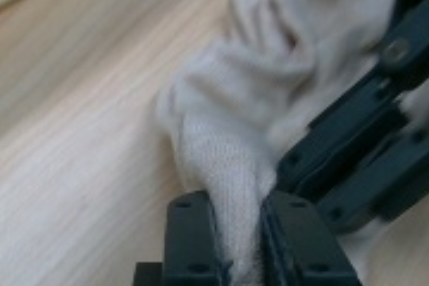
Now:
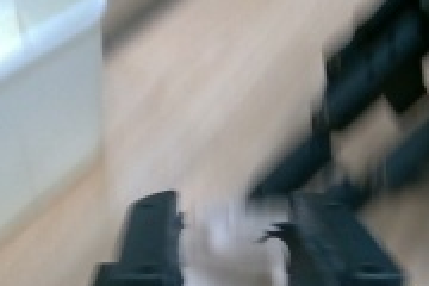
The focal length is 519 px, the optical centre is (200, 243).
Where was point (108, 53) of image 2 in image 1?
out of view
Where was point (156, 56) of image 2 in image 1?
out of view
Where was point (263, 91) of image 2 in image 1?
out of view
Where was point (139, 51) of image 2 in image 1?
out of view
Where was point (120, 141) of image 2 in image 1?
out of view
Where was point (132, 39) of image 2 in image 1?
out of view
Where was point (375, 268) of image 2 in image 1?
on the gripper
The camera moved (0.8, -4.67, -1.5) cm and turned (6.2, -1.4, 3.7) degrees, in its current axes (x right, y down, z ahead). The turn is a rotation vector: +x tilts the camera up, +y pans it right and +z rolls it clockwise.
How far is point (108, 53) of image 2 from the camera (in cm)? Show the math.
Match in image 1: out of view, so can't triangulate
Depth by eye ≈ 27.7 cm
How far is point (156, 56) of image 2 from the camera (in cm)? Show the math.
Match in image 1: out of view, so can't triangulate
Depth by eye ≈ 27.9 cm
